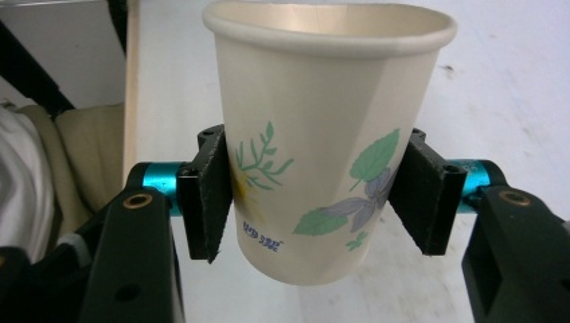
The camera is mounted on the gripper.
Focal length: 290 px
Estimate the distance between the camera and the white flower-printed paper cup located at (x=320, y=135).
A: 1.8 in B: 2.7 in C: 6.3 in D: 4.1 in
B
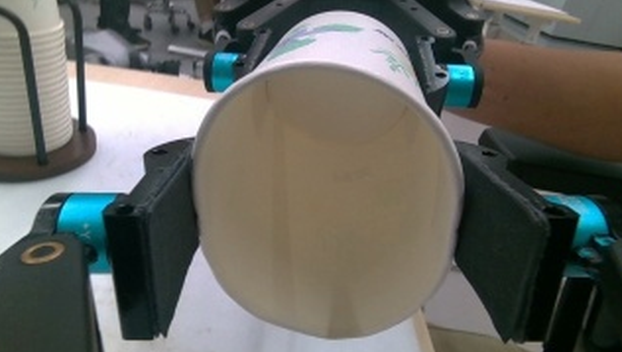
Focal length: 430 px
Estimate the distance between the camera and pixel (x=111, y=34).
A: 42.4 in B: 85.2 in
B
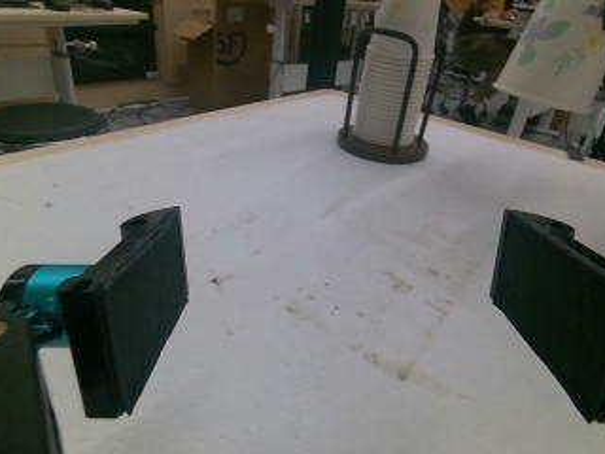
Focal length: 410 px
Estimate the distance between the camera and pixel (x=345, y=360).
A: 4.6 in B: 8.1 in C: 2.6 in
B
